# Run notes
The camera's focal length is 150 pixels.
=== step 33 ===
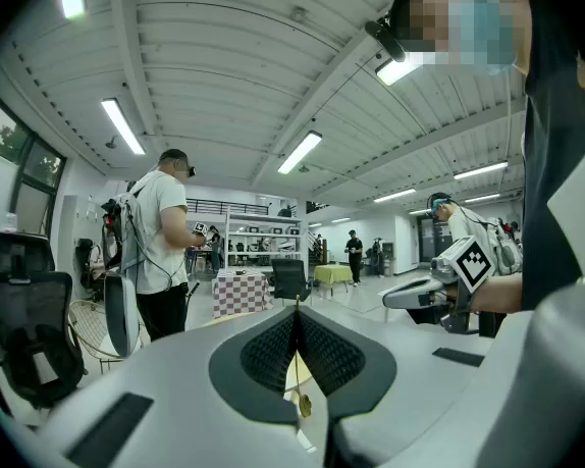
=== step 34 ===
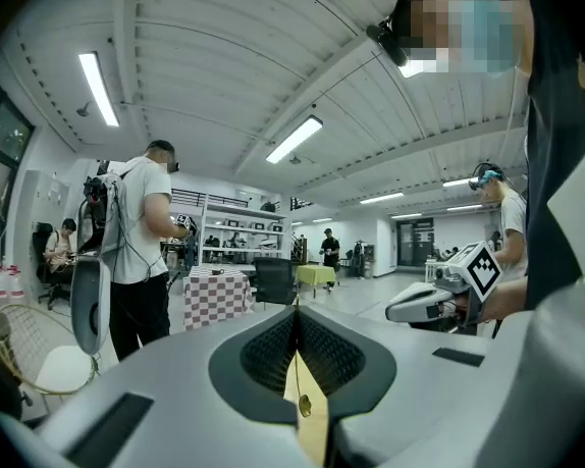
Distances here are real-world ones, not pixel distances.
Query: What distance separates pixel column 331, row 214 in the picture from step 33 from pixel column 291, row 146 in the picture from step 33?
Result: About 4.06 meters.
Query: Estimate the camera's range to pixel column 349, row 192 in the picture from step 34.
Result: About 5.18 meters.
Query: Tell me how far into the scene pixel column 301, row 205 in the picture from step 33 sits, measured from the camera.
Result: About 5.12 meters.
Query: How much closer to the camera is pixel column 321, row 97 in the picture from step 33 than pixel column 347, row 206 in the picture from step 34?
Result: 3.98 meters.
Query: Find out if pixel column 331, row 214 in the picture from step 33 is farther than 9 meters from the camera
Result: No.
